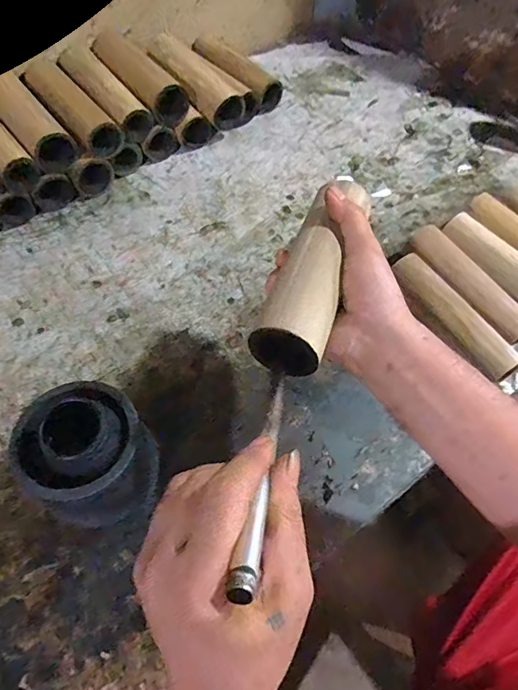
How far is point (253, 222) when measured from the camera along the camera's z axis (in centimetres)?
65.9

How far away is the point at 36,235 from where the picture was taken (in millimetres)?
631

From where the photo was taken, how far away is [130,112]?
625 mm

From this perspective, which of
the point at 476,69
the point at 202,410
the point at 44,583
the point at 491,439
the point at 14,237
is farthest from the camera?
the point at 476,69

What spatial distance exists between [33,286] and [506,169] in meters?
0.713

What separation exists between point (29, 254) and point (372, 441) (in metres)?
0.488

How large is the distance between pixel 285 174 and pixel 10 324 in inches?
17.09

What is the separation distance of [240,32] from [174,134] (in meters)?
0.296

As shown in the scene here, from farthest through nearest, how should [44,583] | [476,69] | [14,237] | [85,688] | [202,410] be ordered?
[476,69] → [14,237] → [202,410] → [44,583] → [85,688]

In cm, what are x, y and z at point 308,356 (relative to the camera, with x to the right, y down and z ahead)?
(3.3, 0.8, 31.7)

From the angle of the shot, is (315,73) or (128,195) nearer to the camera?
(128,195)

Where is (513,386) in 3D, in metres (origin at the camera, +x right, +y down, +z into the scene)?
(0.295, 0.048, 0.547)

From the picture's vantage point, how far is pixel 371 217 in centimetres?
67.2

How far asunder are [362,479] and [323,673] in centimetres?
60.6

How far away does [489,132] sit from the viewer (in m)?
0.775

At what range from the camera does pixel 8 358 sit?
53.7 cm

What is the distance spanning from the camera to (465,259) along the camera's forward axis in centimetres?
56.9

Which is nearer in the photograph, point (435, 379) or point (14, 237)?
point (435, 379)

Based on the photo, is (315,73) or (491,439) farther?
(315,73)

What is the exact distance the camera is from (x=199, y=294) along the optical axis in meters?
0.592

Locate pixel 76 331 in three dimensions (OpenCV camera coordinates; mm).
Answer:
(-214, -15, 555)

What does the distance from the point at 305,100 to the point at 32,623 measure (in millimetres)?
810

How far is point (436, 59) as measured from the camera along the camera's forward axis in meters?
0.841
